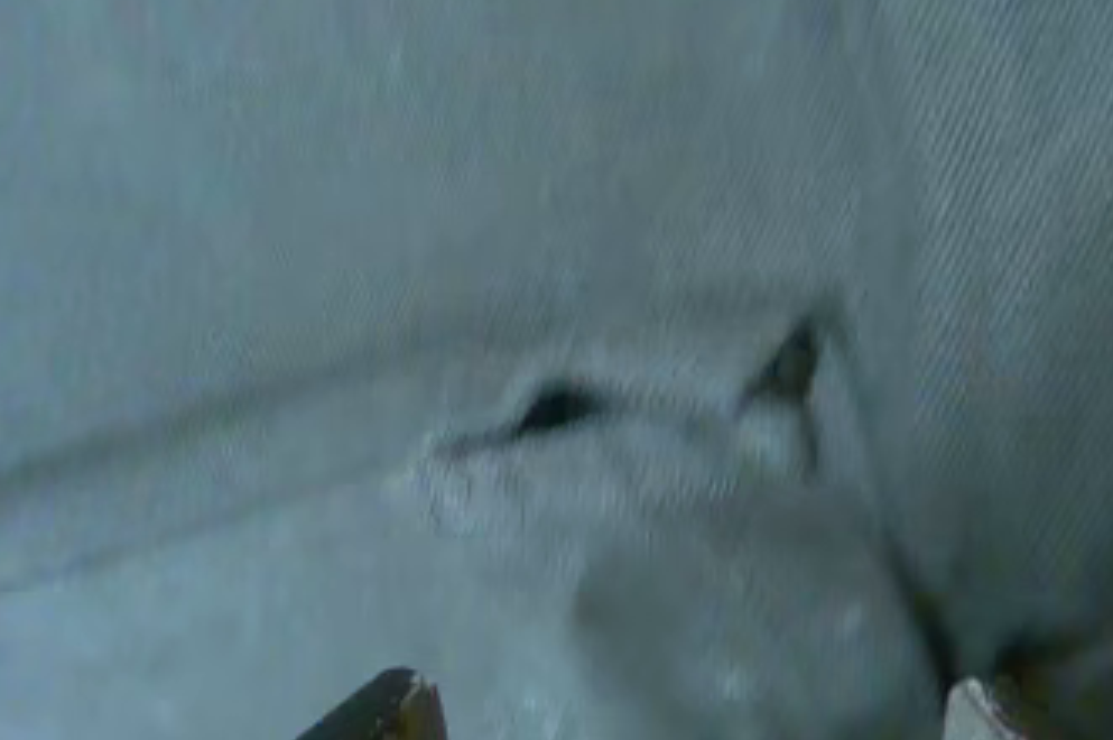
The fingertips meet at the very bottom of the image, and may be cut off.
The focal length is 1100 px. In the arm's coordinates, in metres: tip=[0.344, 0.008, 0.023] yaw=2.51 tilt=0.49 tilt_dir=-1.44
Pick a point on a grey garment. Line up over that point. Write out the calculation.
Grey garment: pixel (240, 82)
Where the gripper would land: (788, 616)
Offset right in the picture ≈ -0.078 m
Offset up in the picture ≈ 0.064 m
Picture right, in the arm's axes = (cos(yaw), sin(yaw)) = (cos(2.51), sin(2.51)) = (-0.807, 0.590)
Picture up, in the arm's axes = (-sin(yaw), cos(yaw)) = (-0.590, -0.807)
Move = offset right · picture right + offset up · picture up = -0.078 · (-0.807, 0.590) + 0.064 · (-0.590, -0.807) = (0.025, -0.098) m
Goal = tip + move = (0.344, 0.008) + (0.025, -0.098) = (0.369, -0.090) m
Distance to move = √(0.025² + (-0.098)²) = 0.101 m
Lined up before moving (within 0.02 m)? 0.101 ≥ 0.02, so no
